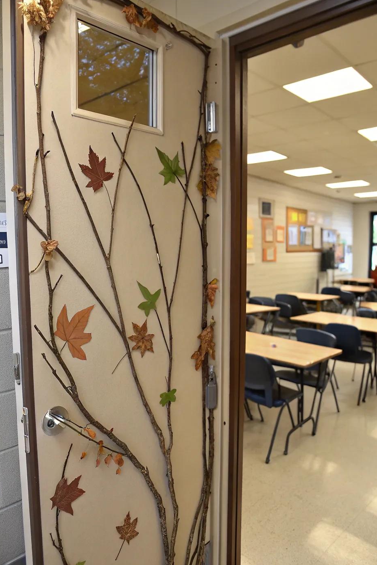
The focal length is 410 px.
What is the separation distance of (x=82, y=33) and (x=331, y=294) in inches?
294

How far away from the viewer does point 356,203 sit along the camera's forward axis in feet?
38.5

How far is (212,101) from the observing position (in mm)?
1608

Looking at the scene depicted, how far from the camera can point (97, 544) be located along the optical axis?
4.42ft

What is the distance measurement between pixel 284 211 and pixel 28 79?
24.8 feet

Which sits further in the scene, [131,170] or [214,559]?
[214,559]

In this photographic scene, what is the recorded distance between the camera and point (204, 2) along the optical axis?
1.64 m

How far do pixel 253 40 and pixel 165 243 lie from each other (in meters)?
0.85

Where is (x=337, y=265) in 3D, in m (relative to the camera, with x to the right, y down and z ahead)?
(3.83, -0.45, 10.49)

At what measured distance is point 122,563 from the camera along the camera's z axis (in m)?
1.43

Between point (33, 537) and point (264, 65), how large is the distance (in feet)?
9.96

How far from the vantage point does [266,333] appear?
6506mm

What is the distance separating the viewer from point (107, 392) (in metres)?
1.35

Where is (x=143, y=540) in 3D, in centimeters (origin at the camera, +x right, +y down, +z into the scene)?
(-16, 95, 149)

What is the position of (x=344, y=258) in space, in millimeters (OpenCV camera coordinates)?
(4262, -658, 11147)

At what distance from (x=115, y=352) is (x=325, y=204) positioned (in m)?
9.62

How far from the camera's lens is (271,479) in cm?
292

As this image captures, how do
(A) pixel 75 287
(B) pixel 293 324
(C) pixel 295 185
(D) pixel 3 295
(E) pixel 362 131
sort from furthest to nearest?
(C) pixel 295 185, (B) pixel 293 324, (E) pixel 362 131, (D) pixel 3 295, (A) pixel 75 287

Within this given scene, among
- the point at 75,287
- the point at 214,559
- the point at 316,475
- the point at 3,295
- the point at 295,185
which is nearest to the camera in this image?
the point at 75,287

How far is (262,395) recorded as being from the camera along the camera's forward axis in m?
3.23

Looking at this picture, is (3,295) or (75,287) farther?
(3,295)

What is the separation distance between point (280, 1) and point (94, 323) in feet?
4.18

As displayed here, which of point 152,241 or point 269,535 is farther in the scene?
point 269,535
